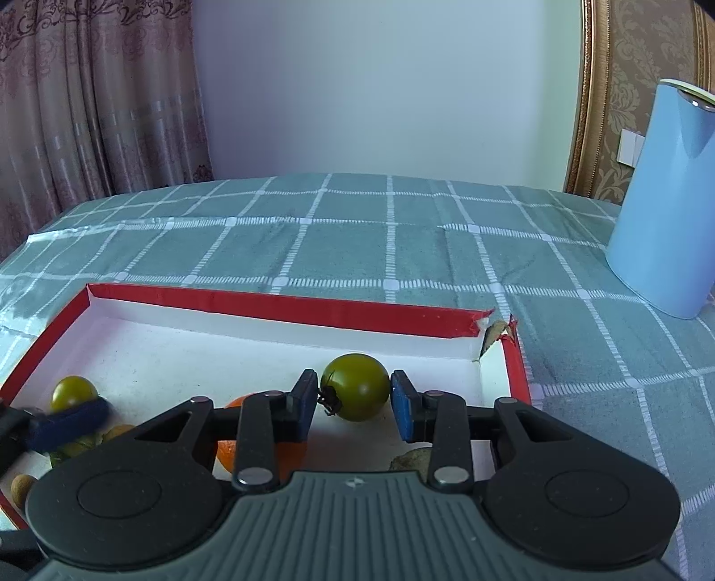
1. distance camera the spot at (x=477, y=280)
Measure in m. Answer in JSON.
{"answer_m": 0.274}
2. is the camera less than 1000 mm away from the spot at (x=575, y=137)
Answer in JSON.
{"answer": true}
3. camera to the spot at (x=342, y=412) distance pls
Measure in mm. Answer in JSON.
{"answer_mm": 140}
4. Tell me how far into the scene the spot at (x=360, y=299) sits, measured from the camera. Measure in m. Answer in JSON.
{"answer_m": 0.258}
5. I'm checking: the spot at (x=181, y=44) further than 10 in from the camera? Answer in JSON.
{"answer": true}
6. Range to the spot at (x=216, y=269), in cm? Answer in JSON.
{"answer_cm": 29.5}
